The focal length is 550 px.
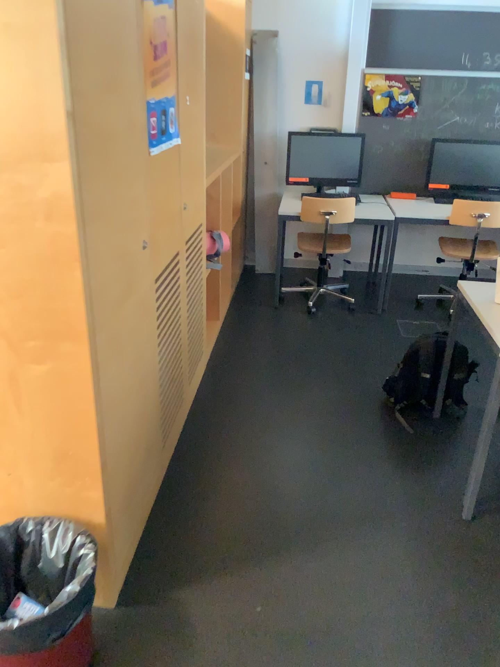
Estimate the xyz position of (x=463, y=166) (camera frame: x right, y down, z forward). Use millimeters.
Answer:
(1638, -1216, 4230)

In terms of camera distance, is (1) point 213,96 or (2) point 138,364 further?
(1) point 213,96

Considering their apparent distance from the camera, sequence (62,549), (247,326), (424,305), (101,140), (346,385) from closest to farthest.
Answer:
1. (101,140)
2. (62,549)
3. (346,385)
4. (247,326)
5. (424,305)

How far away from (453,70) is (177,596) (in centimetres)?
408

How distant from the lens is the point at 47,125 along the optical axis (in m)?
1.15

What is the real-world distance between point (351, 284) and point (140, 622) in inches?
133

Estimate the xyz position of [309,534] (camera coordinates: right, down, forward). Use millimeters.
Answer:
(226, 770, 2053)

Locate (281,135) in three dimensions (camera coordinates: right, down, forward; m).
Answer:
(0.27, -1.58, 4.60)

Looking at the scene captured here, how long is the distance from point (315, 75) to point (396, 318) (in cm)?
205

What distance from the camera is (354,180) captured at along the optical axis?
4.34 metres

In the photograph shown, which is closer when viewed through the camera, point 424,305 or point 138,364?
point 138,364

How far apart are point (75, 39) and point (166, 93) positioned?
0.87 meters

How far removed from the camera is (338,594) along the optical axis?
182 centimetres

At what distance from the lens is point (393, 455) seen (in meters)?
2.51

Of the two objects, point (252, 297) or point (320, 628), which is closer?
point (320, 628)

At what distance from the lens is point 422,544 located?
6.65 feet

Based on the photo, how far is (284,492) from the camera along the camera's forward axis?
7.41 feet

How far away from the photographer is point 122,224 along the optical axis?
159 cm

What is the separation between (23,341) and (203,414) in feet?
4.90

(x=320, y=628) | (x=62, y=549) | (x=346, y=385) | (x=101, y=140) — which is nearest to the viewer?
(x=101, y=140)

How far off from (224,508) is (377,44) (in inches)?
144

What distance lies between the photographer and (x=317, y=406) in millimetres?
2879

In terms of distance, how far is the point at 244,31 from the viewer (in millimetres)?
4234
